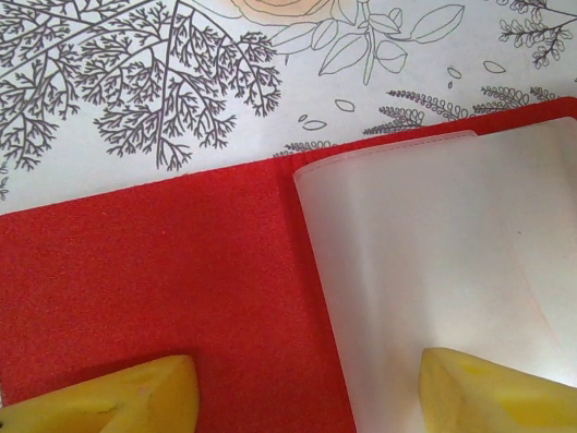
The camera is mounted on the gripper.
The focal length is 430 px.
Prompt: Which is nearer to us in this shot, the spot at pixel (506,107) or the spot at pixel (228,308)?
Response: The spot at pixel (228,308).

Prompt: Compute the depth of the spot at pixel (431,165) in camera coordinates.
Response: Around 0.104 m.

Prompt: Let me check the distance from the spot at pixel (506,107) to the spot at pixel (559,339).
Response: Around 0.065 m.

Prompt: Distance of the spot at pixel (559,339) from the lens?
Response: Around 0.106 m.

